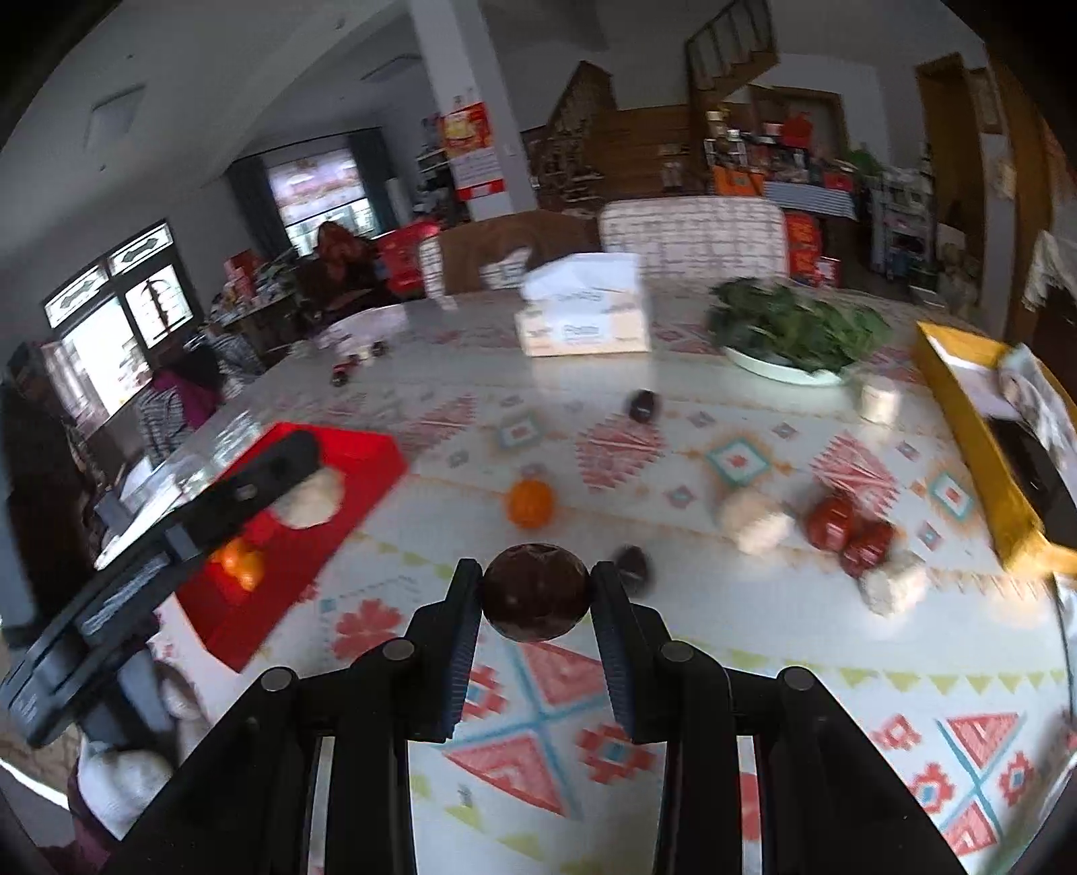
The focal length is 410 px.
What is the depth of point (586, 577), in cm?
11.4
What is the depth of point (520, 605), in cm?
10.5
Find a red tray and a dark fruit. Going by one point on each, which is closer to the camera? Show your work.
Red tray: at (229, 618), depth ~ 20.5 cm
Dark fruit: at (536, 587), depth ~ 10.6 cm
Comparison: 10.6 < 20.5
Closer: dark fruit
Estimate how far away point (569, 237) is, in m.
0.825
